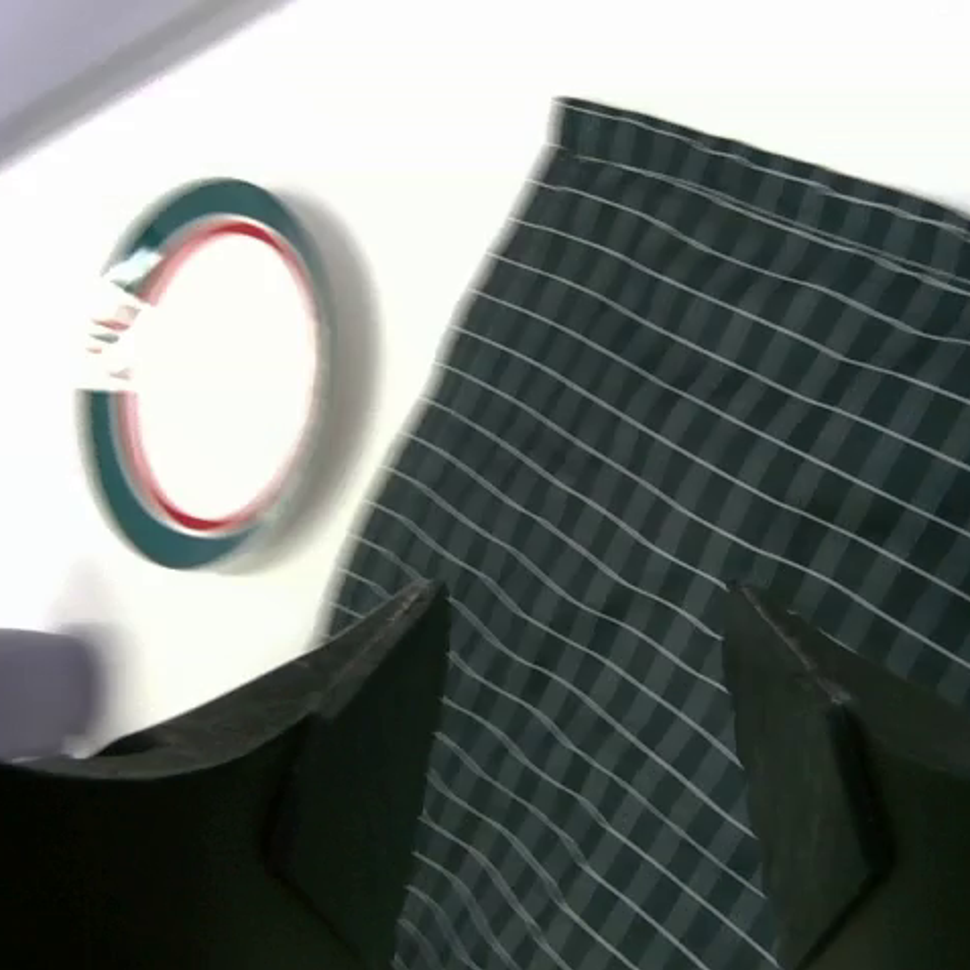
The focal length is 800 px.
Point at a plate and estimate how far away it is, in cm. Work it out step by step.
Location: (198, 428)
Edge pixels: (180, 568), (230, 181)
Size in pixels = √((230 − 180)² + (568 − 181)²) = 390 px
Real size ≈ 19.7 cm
Depth = focal length × real size / size in pixels = 800 × 19.7 / 390 = 40.4 cm
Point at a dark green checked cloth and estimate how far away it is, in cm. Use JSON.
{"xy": [745, 365], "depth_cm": 27.3}
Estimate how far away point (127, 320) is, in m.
0.45
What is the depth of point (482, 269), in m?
0.34
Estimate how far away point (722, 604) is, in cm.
27.3
